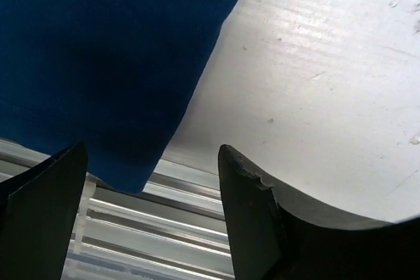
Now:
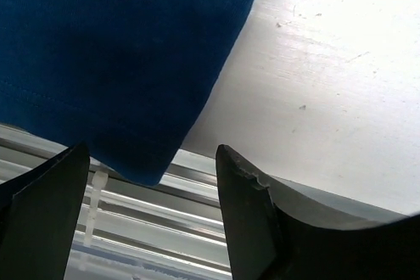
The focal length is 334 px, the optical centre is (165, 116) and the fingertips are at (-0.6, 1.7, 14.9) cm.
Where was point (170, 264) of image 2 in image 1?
[156, 269]
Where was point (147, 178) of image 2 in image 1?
[132, 185]
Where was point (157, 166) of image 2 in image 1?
[140, 175]
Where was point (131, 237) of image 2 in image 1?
[118, 244]
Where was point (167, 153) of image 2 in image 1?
[150, 160]
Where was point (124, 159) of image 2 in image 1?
[110, 166]
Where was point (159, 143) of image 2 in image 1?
[142, 152]
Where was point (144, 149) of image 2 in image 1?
[127, 159]
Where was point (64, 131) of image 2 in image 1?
[53, 144]
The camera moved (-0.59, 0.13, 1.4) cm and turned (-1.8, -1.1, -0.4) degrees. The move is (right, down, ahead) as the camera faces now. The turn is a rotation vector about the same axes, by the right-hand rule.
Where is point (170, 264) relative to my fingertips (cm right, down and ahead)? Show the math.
Match in image 1: (156, 269)
Lens distortion: small
With the camera's turn undone = (156, 269) rotated by (1.8, 1.1, 0.4) degrees = (161, 256)
Parallax in x = 161 - 170 = -9 px, too small to triangulate
Depth ≈ 21.9 cm
Right of the camera = (x - centre x) · depth / focal length = (170 - 165) · 21.9 / 334 = 0.3 cm
Down from the camera = (y - centre y) · depth / focal length = (264 - 116) · 21.9 / 334 = 9.7 cm
Offset = (right, down, depth) - fingertips = (0.3, 9.7, 21.9) - (-0.6, 1.7, 14.9) = (0.9, 8.0, 7.0) cm
Is that point where the fingertips would close? no
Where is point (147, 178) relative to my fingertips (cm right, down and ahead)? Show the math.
Match in image 1: (132, 185)
Lens distortion: small
With the camera's turn undone = (132, 185) rotated by (1.8, 1.1, 0.4) degrees = (138, 174)
Parallax in x = 138 - 147 = -9 px, too small to triangulate
Depth ≈ 15.4 cm
Right of the camera = (x - centre x) · depth / focal length = (147 - 165) · 15.4 / 334 = -0.8 cm
Down from the camera = (y - centre y) · depth / focal length = (178 - 116) · 15.4 / 334 = 2.9 cm
Offset = (right, down, depth) - fingertips = (-0.8, 2.9, 15.4) - (-0.6, 1.7, 14.9) = (-0.2, 1.2, 0.5) cm
Is that point where the fingertips would close? maybe
